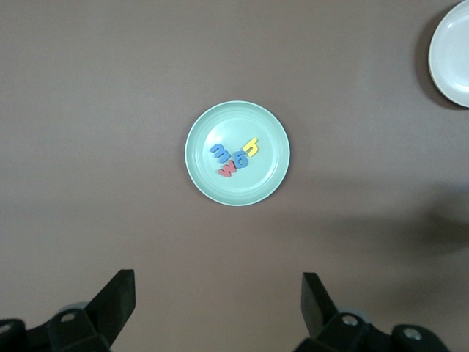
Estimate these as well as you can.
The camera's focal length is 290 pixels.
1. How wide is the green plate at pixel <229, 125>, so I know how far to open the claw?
approx. 19.8 centimetres
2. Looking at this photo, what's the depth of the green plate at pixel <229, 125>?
approx. 55.4 centimetres
